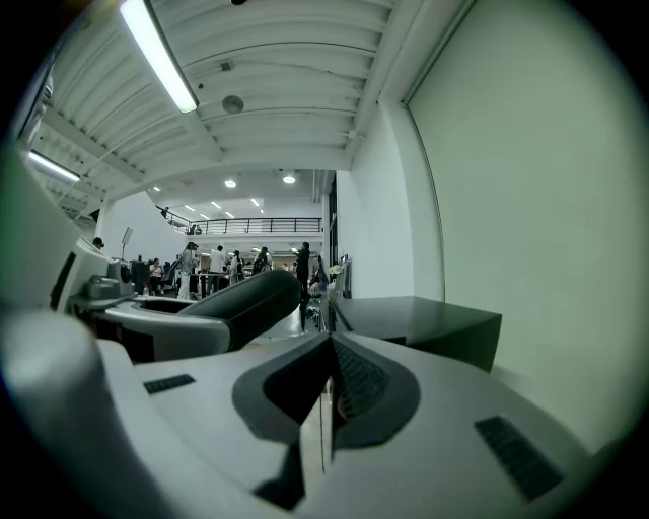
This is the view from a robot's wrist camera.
how far away is pixel [380, 272] from the camera in this shot
A. 2.19 metres B. 0.39 metres C. 0.70 metres D. 1.24 metres
=> D.
If you stretched a string from pixel [290, 125] straight to pixel [429, 189], how long would it be?
A. 0.47 metres B. 0.91 metres C. 1.77 metres D. 3.43 metres
=> C.
Estimate the distance that separates pixel [256, 179] and pixel [380, 272].
A. 15.99 metres B. 9.83 metres C. 6.04 metres
=> C.
What's the depth to pixel [347, 278]?
A. 4.96 metres B. 1.08 metres C. 0.50 metres D. 2.31 metres
=> D.
